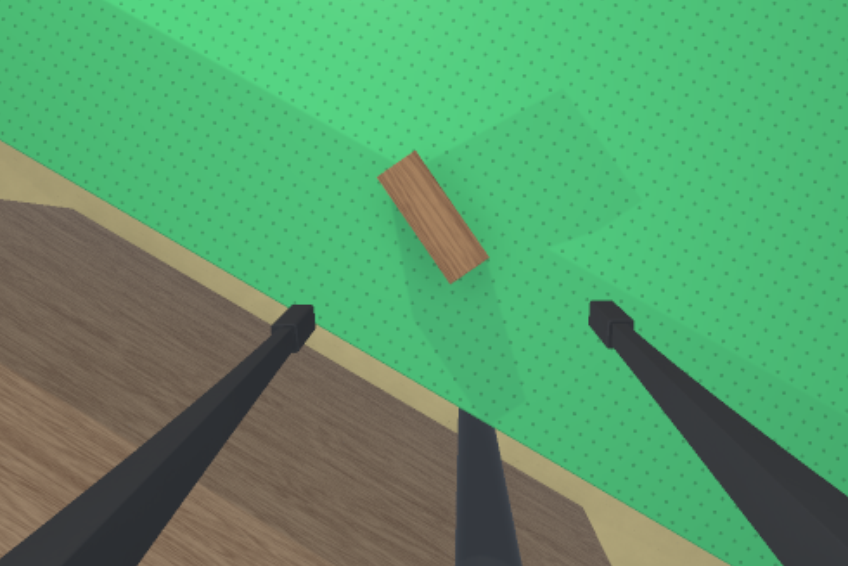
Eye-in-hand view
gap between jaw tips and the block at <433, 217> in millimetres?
234 mm.

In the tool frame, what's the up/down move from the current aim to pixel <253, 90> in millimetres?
Up 119 mm.

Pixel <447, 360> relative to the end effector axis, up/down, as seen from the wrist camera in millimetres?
Down 151 mm.

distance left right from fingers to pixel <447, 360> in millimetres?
Left 2 mm.

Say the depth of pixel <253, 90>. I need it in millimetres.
457 mm.

